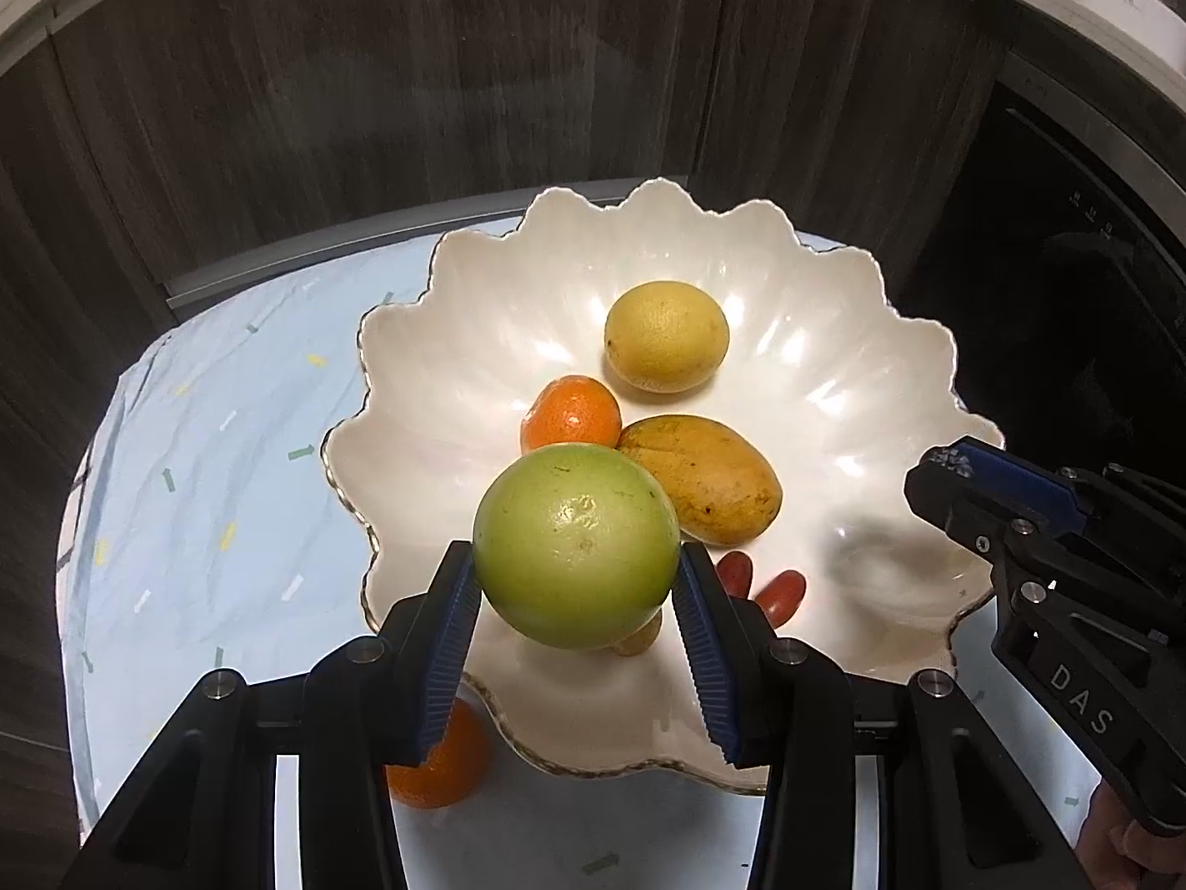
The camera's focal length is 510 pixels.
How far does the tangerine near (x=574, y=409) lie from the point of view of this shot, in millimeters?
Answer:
205 mm
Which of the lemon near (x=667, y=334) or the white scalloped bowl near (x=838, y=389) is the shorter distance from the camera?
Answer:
the lemon
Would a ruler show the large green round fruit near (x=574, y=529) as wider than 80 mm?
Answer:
no
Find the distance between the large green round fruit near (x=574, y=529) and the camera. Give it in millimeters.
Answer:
96 mm
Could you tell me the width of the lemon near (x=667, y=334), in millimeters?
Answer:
59 mm
